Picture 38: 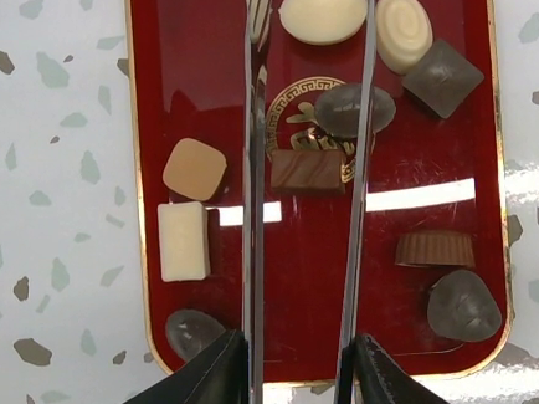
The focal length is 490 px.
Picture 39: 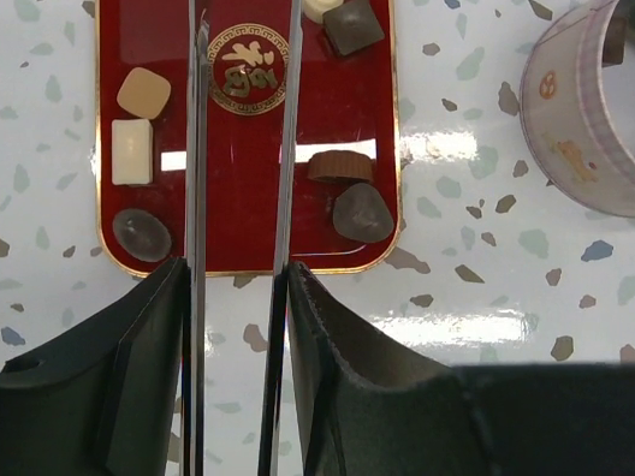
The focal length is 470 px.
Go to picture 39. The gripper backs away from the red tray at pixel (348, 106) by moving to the left.
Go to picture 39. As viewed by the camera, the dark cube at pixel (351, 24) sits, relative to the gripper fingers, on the right.
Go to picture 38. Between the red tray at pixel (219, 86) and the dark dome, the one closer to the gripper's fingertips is the dark dome.
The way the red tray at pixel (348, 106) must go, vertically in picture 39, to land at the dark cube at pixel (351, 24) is up.
